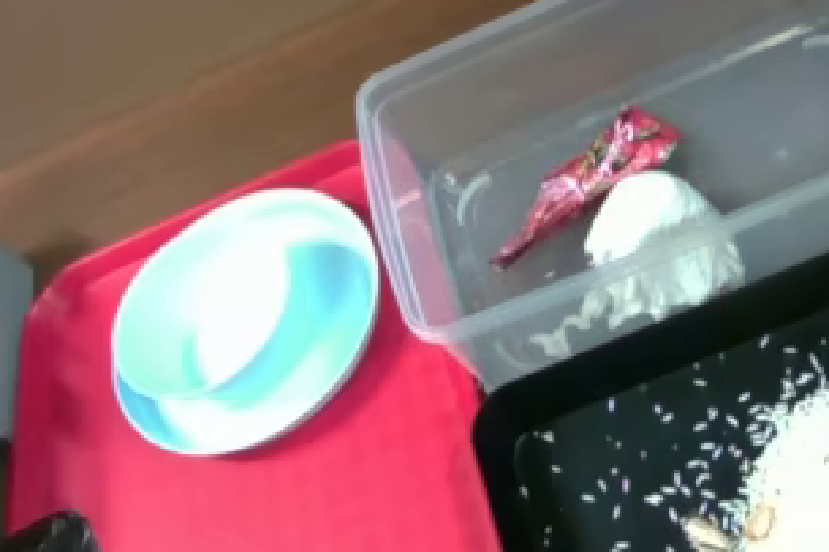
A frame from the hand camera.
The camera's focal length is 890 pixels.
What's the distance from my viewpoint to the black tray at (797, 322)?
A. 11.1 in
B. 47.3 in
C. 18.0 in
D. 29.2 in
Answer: C. 18.0 in
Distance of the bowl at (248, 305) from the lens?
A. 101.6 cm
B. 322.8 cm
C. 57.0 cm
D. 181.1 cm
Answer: C. 57.0 cm
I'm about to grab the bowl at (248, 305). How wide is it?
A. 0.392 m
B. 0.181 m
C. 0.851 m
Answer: B. 0.181 m
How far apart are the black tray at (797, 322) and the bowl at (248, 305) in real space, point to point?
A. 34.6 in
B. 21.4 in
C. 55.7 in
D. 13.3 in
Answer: D. 13.3 in
